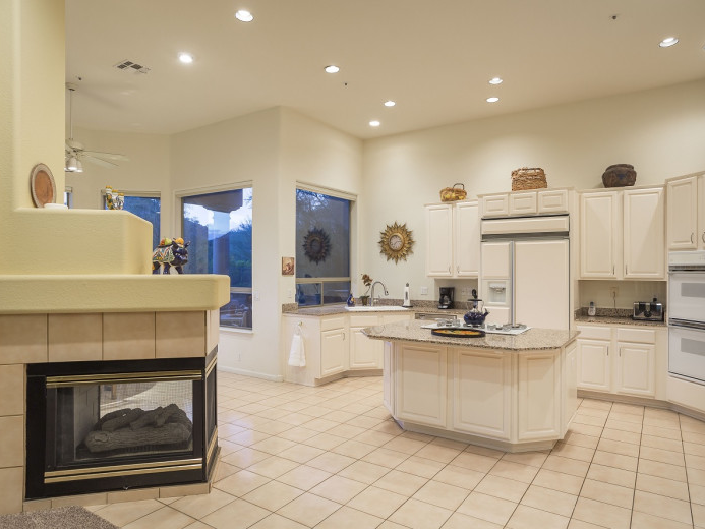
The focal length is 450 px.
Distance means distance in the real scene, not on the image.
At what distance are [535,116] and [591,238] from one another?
177cm

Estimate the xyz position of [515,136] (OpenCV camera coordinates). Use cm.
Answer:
(211, -166, 570)

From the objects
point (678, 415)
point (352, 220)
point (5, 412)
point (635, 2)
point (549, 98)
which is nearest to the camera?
point (5, 412)

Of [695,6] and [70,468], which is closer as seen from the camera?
[70,468]

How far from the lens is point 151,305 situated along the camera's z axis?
8.88 ft

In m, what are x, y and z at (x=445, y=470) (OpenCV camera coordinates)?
(0.64, 1.42, 3.04)

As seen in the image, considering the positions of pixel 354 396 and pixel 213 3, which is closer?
pixel 213 3

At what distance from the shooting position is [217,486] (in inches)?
113

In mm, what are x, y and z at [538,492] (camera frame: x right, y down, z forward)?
(1146, 1406, 2697)

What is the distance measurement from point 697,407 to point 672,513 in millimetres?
1991

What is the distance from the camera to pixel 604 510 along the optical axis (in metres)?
2.49

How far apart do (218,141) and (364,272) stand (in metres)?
2.79

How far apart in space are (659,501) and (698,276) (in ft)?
7.52

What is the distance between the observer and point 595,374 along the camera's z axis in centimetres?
464

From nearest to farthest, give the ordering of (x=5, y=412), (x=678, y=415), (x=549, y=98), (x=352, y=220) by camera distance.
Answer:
(x=5, y=412) < (x=678, y=415) < (x=549, y=98) < (x=352, y=220)

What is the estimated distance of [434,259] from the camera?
5.91m

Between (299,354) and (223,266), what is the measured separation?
6.26ft

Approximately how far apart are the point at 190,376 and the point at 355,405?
85.4 inches

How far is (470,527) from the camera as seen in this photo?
2341 millimetres

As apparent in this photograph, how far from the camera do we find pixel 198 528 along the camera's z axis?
2.41 m

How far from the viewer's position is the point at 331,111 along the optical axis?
18.8 feet

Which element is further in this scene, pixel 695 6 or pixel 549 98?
pixel 549 98

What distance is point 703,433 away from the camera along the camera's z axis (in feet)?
12.1
